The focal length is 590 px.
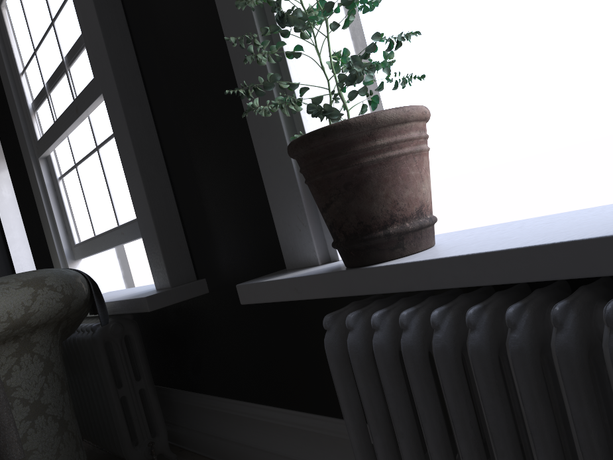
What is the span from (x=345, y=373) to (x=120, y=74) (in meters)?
1.88

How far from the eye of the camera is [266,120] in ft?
6.03

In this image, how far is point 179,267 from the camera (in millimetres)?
2713

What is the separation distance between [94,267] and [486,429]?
139 inches

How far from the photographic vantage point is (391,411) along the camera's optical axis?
1.29 metres

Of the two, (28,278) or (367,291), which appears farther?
(28,278)

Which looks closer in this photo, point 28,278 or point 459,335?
point 459,335

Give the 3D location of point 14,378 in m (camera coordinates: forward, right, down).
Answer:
(2.10, -1.04, 0.53)

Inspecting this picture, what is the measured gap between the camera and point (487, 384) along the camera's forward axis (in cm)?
108

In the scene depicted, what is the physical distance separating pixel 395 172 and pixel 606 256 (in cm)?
53

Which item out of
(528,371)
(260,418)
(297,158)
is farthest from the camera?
(260,418)

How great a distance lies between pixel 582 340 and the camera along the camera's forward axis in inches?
37.5

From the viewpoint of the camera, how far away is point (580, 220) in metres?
1.21

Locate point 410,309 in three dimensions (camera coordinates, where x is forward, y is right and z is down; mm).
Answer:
(1250, 222, 169)

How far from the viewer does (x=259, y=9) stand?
179cm

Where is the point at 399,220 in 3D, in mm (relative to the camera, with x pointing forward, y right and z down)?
(1381, 220, -23)

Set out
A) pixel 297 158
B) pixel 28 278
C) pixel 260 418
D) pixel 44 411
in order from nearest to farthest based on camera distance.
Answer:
pixel 297 158
pixel 28 278
pixel 44 411
pixel 260 418

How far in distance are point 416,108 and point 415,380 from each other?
2.03 ft

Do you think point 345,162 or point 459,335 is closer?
point 459,335

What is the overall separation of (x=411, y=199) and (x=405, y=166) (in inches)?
3.2

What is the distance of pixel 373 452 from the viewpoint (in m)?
1.44

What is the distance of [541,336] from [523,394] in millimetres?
106

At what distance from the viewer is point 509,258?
42.7 inches
